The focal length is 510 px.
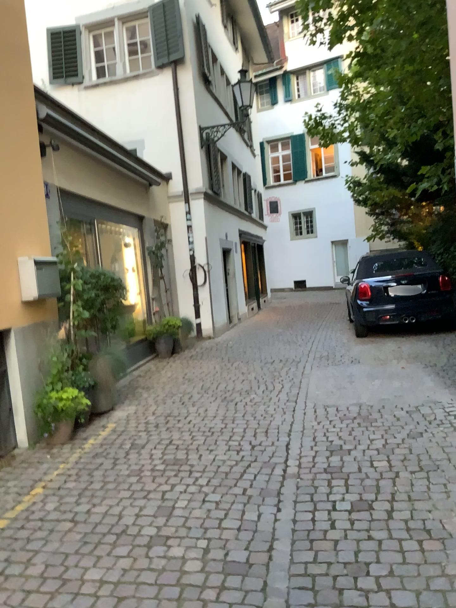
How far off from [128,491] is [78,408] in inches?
52.1

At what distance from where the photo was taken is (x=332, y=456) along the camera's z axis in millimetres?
3520

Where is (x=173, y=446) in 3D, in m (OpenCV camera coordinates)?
(-0.42, 1.17, 3.98)

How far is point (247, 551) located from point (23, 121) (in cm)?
382

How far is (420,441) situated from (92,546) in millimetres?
2297

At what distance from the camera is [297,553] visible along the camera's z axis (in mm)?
2377

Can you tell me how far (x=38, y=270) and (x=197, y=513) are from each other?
2.55 m

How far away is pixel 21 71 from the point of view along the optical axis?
4.39 meters

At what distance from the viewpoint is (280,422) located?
14.4 ft

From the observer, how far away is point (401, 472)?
3.13m

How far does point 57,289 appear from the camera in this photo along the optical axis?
15.0ft

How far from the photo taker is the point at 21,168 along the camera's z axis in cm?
433

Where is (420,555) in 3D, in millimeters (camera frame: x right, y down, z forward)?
(864, 1154, 2268)

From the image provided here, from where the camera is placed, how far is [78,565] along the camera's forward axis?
242 centimetres

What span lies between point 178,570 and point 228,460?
1.31 metres

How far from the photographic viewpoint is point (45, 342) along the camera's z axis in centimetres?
439

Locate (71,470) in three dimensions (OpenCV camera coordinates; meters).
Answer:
(-1.11, 1.23, 3.62)
